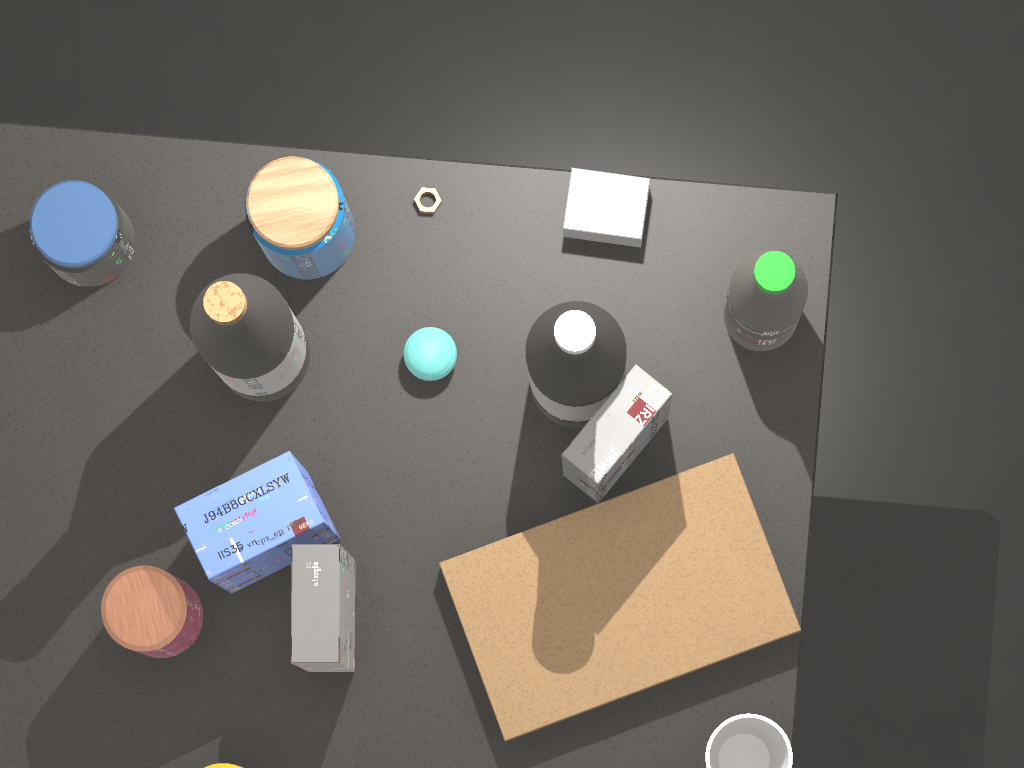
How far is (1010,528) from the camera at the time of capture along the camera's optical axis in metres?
3.668

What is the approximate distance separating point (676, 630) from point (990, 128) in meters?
1.084

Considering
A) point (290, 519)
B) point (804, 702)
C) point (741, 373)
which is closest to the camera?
point (290, 519)

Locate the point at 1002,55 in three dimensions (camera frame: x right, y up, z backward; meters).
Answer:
(0.511, 0.342, -3.727)

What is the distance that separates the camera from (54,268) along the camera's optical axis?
2.812m

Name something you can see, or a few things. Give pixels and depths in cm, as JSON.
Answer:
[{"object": "box", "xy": [606, 207], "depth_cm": 284.0}]

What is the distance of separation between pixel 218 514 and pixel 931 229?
48.77 inches

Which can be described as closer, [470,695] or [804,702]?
[470,695]

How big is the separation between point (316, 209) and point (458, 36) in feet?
3.411

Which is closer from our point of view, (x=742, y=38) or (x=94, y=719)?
(x=94, y=719)

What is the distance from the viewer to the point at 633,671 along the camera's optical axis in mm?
2805

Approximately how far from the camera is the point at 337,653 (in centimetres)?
267.5

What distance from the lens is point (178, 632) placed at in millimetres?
2732

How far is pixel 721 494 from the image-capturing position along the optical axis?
282.0 centimetres

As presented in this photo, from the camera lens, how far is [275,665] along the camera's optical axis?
9.335 feet

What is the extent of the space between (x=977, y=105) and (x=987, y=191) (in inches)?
3.59

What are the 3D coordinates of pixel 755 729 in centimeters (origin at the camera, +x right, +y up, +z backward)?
(19.0, -27.0, -279.3)

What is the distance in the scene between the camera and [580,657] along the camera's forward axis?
2808 millimetres
